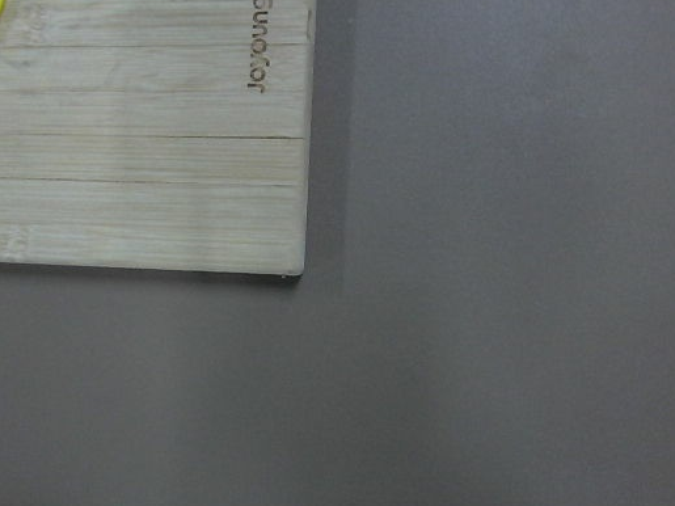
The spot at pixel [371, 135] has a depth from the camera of 0.29 m.
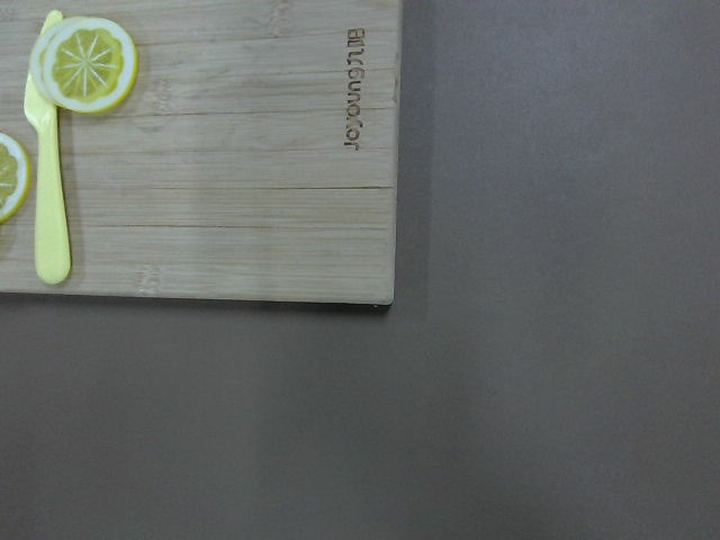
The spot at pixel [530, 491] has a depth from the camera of 0.28 m.
